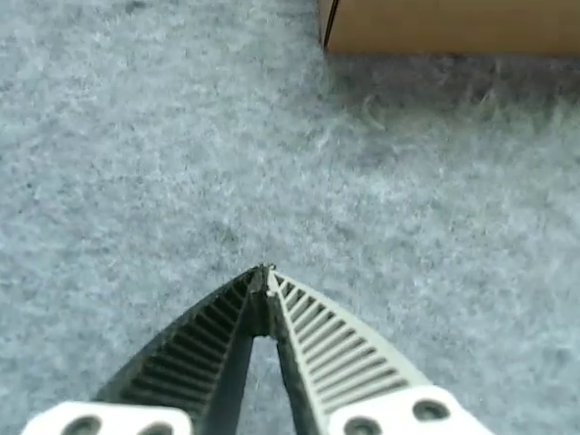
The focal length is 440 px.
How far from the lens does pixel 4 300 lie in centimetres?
14.3

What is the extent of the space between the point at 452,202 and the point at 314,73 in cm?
7.1

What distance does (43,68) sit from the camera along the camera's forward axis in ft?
0.530

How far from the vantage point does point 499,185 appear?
164 millimetres

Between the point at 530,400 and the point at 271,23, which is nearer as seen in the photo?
the point at 530,400

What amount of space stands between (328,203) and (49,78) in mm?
111

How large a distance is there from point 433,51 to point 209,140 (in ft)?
0.306

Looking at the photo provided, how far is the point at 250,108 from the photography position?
0.537ft

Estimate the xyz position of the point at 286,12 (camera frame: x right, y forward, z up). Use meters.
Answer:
(-0.002, 0.174, 0.081)

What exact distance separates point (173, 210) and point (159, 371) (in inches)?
2.92

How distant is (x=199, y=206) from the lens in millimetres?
154

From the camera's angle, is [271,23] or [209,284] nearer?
[209,284]

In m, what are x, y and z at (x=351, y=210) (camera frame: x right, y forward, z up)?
(0.022, 0.157, 0.002)

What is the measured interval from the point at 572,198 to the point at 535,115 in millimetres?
35

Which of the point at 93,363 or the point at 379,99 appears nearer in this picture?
the point at 93,363

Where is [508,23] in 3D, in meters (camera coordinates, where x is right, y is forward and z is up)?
(0.076, 0.154, 0.068)

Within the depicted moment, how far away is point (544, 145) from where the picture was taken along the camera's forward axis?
0.169 metres

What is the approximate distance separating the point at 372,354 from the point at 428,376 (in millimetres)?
67

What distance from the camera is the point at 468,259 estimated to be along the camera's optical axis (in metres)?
0.157

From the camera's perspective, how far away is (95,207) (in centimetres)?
15.1

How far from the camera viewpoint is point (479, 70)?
174 millimetres
